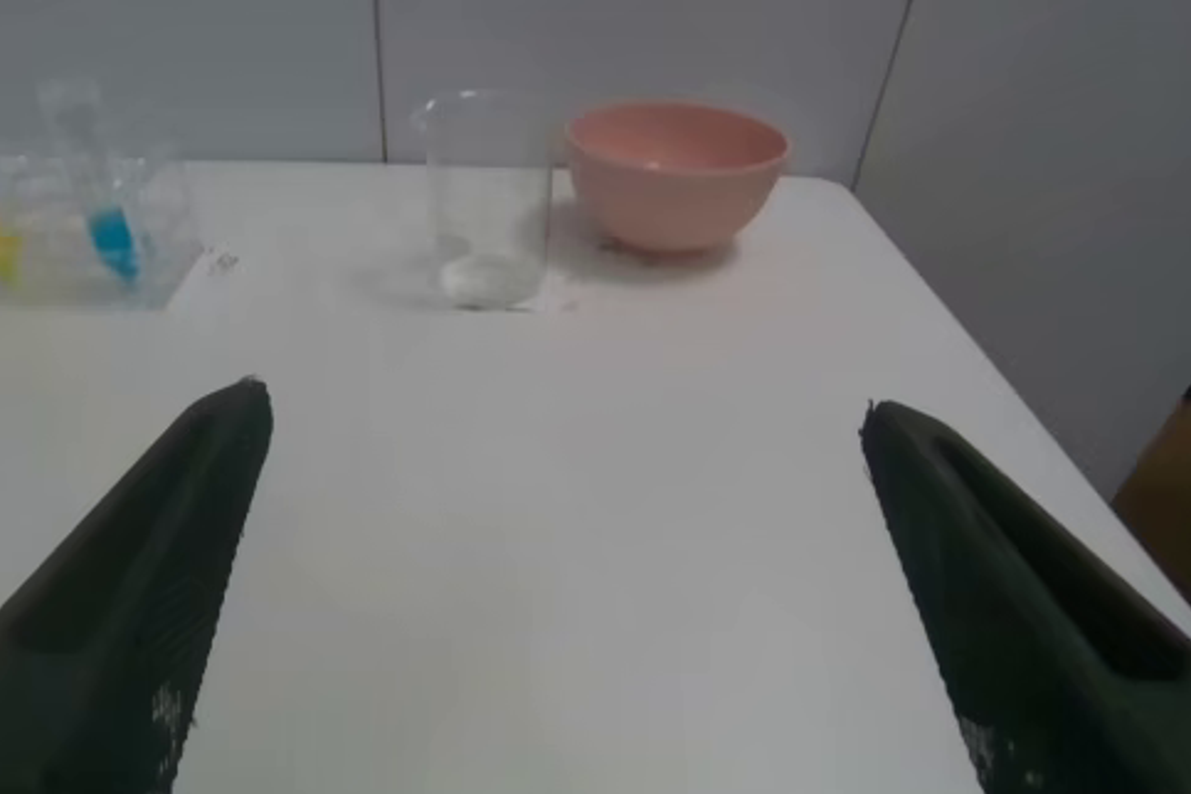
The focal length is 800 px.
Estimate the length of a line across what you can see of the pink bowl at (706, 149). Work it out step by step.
Actual span ≈ 12.6 cm
Edge pixels: (573, 176), (777, 176)
Span in pixels = 777 - 573 = 204 px
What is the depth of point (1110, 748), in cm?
7.1
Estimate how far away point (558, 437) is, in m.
0.39
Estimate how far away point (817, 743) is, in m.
0.26
